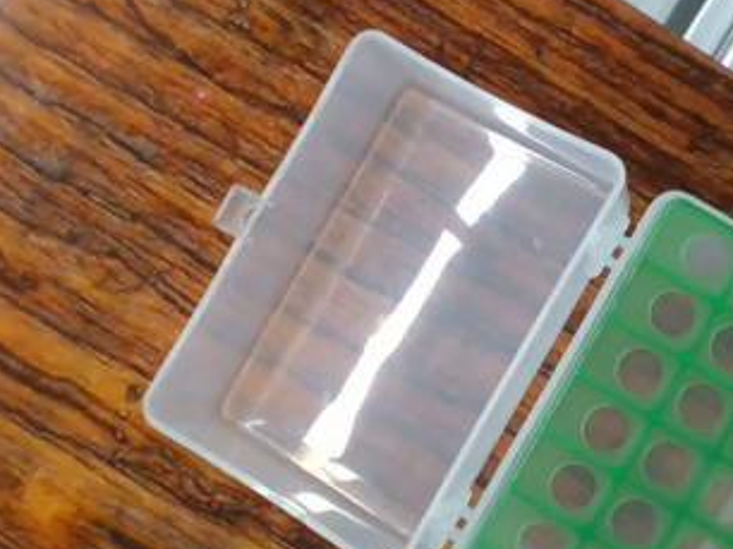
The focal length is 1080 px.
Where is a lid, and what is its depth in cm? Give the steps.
Pixel: (429, 231)
Endpoints: (266, 494), (492, 97)
Size in pixels = sqrt((492 - 266)**2 + (494 - 97)**2) = 457 px
Actual size ~ 16.6 cm
Depth = focal length * actual size / size in pixels = 1080 * 16.6 / 457 = 39.2 cm
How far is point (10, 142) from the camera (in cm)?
39.5
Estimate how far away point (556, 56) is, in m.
0.404
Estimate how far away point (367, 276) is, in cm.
39.8
